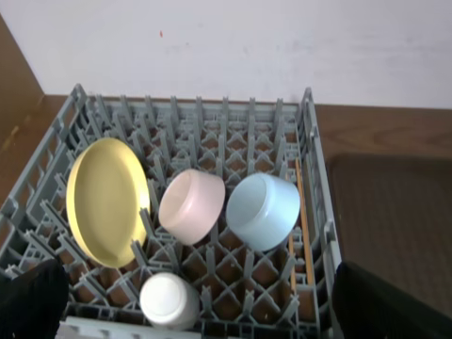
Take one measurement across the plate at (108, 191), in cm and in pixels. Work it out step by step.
Physical size ~ 17.8 cm
Opposite edges: (107, 138), (107, 266)
Size in the image = 266 - 138 = 128 px
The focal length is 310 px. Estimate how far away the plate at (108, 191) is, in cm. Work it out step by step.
Depth = focal length * physical size / size in the image = 310 * 17.8 / 128 = 43.1 cm
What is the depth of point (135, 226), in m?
0.490
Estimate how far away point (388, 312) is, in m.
0.067
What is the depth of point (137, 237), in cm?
48.9
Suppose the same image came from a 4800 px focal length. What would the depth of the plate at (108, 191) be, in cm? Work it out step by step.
Depth = focal length * physical size / size in the image = 4800 * 17.8 / 128 = 667.5 cm
